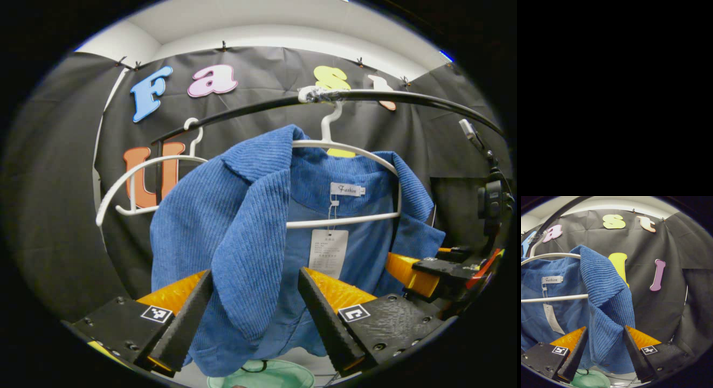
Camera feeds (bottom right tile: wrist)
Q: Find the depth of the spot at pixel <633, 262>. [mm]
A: I'd estimate 586 mm.
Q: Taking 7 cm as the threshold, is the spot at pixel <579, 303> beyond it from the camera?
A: yes
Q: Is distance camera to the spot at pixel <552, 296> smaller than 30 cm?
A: yes
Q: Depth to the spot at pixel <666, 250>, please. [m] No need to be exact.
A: 0.63 m from the camera.
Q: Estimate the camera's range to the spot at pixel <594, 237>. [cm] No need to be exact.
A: 49 cm.
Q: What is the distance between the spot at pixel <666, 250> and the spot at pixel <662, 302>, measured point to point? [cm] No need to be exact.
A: I get 56 cm.
